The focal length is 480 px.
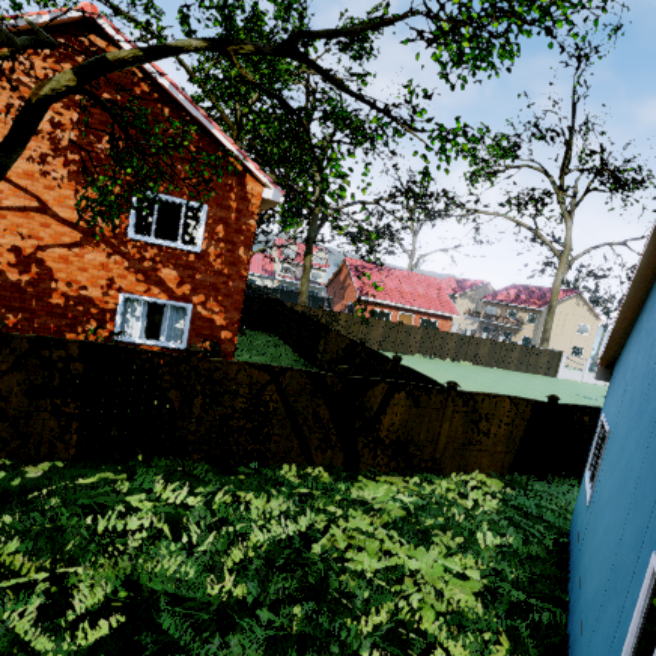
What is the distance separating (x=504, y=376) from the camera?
3585 cm

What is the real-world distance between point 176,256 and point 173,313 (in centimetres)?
174

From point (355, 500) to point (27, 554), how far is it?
19.2 feet

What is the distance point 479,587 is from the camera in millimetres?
7416

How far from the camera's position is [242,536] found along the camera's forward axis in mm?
8118

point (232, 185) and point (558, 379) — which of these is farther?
point (558, 379)

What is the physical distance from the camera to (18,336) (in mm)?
9229

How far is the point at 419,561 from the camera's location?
26.9ft

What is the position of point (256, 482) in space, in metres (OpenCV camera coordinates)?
(-1.46, 3.24, 10.00)

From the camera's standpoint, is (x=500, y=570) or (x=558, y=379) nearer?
(x=500, y=570)

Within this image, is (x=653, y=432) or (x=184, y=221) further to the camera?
(x=184, y=221)

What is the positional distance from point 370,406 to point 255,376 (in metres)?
2.89

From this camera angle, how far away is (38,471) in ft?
29.7

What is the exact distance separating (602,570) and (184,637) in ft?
16.3

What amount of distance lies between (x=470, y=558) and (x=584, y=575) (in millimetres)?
2353

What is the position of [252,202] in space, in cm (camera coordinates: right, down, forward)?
(-227, -381, 1531)

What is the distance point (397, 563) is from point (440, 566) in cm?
91

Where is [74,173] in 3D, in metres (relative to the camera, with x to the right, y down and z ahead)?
(-6.80, -4.12, 13.93)

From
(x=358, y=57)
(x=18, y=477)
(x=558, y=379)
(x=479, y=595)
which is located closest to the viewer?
(x=479, y=595)

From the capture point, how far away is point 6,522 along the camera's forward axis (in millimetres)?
7252

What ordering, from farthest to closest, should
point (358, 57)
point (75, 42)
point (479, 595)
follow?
1. point (358, 57)
2. point (75, 42)
3. point (479, 595)

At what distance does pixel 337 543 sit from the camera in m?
8.38

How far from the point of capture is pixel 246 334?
31196 millimetres
